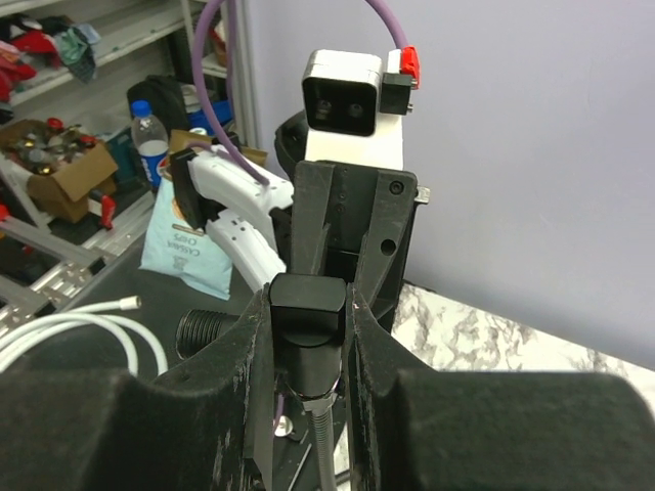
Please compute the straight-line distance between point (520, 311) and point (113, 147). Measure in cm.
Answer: 206.3
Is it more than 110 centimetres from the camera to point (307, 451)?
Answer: No.
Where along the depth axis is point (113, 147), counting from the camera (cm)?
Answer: 204.6
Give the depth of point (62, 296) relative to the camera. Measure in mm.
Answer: 726
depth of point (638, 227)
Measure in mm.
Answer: 553
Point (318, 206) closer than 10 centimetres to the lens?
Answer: No.
